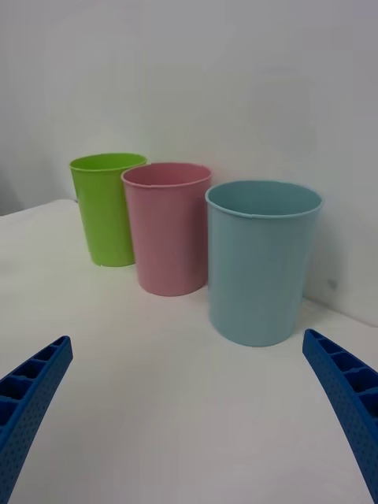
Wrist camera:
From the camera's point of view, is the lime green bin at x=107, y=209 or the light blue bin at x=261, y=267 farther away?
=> the lime green bin
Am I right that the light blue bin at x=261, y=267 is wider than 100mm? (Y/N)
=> Y
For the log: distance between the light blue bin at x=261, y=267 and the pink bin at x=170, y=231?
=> 185mm
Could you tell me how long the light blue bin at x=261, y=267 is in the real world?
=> 267mm
